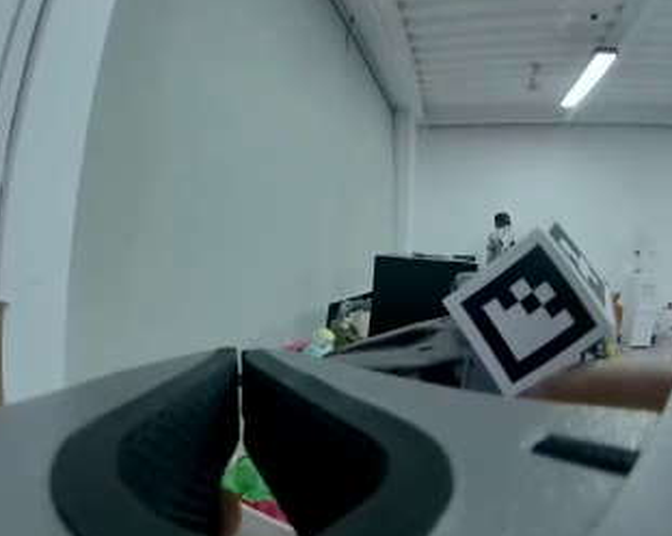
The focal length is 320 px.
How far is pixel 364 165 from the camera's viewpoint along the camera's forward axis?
8.977ft

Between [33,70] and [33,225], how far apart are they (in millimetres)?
198

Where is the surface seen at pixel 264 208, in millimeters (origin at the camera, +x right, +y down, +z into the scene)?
(-272, -228, 1232)

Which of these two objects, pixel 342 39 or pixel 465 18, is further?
pixel 465 18

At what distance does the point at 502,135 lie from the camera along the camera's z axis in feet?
15.33

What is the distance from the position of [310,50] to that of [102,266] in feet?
5.06

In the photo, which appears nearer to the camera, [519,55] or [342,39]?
[342,39]

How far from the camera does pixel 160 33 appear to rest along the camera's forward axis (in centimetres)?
58.8

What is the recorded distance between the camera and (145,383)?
7.9 cm

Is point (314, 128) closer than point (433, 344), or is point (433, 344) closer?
point (433, 344)

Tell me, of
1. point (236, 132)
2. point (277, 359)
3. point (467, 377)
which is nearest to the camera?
point (277, 359)

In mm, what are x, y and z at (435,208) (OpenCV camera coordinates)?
(1437, -808, 4729)

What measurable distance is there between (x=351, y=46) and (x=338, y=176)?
115.5 cm

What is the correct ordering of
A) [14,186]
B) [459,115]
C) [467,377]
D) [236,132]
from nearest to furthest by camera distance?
[467,377] → [14,186] → [236,132] → [459,115]

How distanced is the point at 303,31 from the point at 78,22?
57.54 inches

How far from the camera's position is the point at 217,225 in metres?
0.95

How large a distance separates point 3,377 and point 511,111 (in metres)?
5.69

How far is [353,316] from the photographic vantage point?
92.58 inches

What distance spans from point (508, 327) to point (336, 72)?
2159 mm

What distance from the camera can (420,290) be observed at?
1.46 meters

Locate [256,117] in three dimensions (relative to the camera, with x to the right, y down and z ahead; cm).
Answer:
(-27.7, -55.2, 108.5)

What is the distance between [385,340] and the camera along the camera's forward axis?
26.7 centimetres

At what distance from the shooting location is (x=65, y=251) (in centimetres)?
32.6
